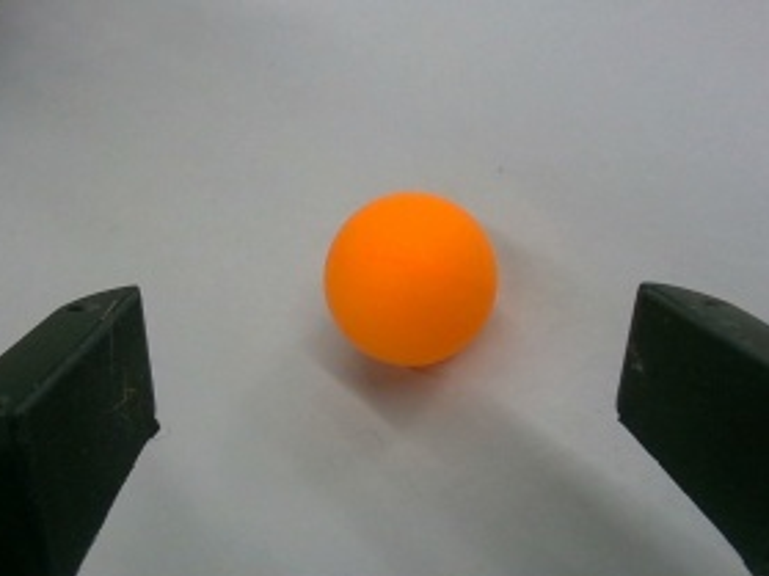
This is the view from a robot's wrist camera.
The orange ball at (412, 271) is roughly 0.037 m across.
